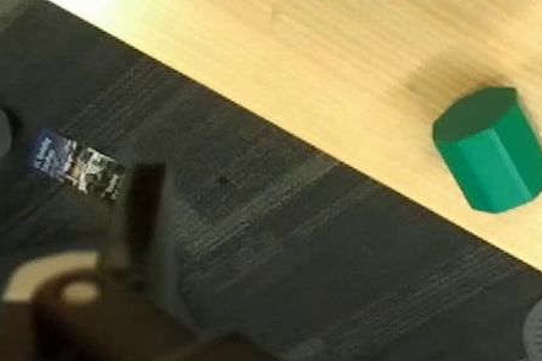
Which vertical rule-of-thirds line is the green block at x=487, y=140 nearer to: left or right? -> Right.
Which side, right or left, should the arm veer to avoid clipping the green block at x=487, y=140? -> Left.
